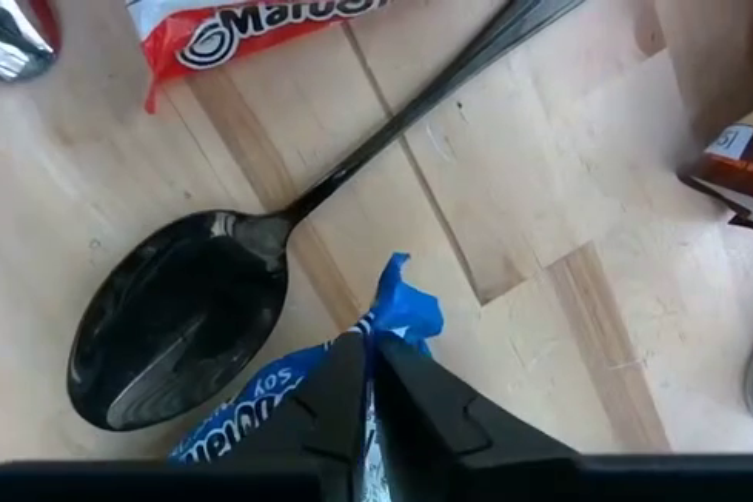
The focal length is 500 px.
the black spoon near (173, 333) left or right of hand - Left.
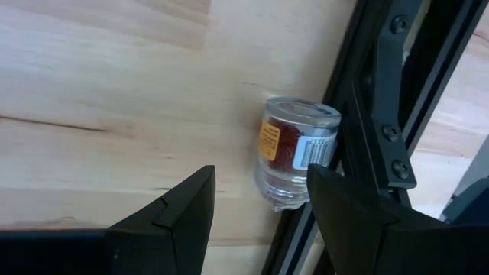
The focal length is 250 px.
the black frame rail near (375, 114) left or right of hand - Right.
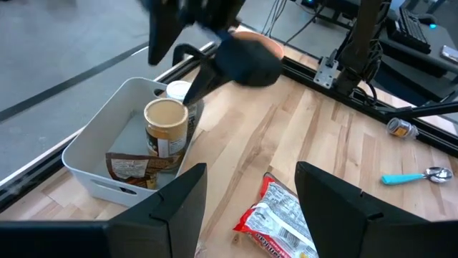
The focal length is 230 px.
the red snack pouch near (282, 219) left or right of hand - Right.
